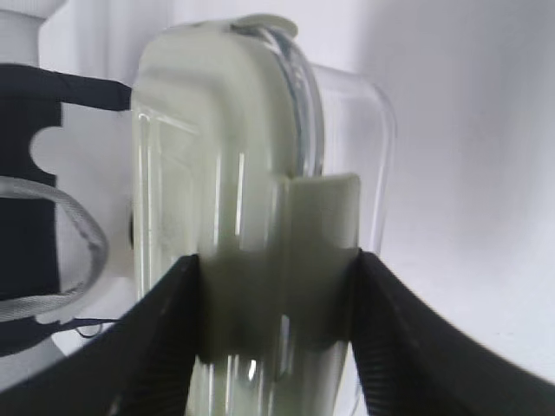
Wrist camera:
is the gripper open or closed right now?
it looks mostly closed, with its dark fingers on either side of something pale green.
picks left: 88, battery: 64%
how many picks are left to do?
88 picks
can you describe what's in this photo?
a pale green, rounded object with a clear plastic-looking edge fills the middle, with blurry dark fingertips at the bottom. it's on a plain whitish surface. there are black and white strap-like shapes on the left.
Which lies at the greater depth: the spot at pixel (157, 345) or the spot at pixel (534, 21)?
spot at pixel (534, 21)
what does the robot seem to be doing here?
seems to be grasping or handling a pale green object
